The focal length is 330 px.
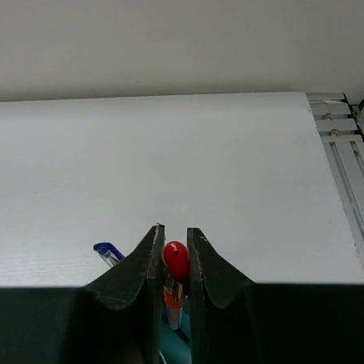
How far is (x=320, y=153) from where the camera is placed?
43.0 centimetres

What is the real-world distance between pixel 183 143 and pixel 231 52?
0.429ft

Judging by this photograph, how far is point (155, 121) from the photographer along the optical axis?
44.6 centimetres

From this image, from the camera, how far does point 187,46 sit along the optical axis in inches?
16.19

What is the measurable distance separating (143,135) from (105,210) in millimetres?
114

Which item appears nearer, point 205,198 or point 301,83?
point 205,198

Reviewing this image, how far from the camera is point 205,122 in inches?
17.65

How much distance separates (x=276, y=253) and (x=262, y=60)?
0.252 metres

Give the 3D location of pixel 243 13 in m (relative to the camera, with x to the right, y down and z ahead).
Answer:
(0.070, -0.192, 0.378)

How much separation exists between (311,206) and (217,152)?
13.1 cm

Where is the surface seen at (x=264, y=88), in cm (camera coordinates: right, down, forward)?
(12.1, -13.6, 48.4)

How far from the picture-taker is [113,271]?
0.303 feet

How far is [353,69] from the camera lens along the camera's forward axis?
0.467 metres

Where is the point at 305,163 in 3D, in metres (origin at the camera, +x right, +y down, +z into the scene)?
(0.156, -0.023, 0.420)

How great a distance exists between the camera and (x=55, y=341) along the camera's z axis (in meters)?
0.030

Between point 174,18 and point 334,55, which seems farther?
point 334,55

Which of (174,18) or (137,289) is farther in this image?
(174,18)

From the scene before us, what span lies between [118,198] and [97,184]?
3.4 centimetres

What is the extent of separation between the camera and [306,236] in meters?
0.373

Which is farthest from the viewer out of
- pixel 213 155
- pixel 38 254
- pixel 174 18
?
pixel 213 155

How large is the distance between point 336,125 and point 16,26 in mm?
434

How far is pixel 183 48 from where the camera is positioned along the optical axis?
16.22 inches

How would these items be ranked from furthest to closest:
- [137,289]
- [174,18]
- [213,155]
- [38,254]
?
[213,155] → [174,18] → [38,254] → [137,289]
